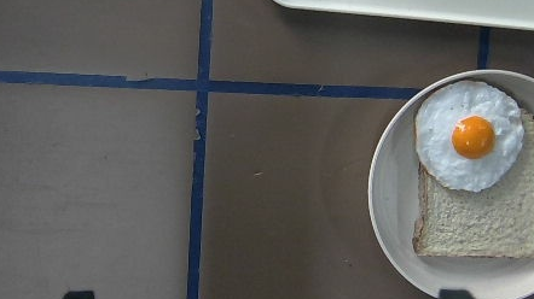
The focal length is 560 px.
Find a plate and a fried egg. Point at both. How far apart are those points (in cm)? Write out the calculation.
Plate: pixel (498, 282), depth ≈ 47.9 cm
Fried egg: pixel (469, 121), depth ≈ 45.2 cm
Difference in the image plane ≈ 14.4 cm
Depth difference = 47.9 - 45.2 = 2.7 cm
Straight-line distance = sqrt(difference in the image plane^2 + depth difference^2) = sqrt(14.4^2 + 2.7^2) = 14.7 cm
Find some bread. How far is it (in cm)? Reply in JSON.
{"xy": [495, 222], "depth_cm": 47.1}
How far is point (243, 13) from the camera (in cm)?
46.9
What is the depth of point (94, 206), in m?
0.473
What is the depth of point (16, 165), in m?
0.468
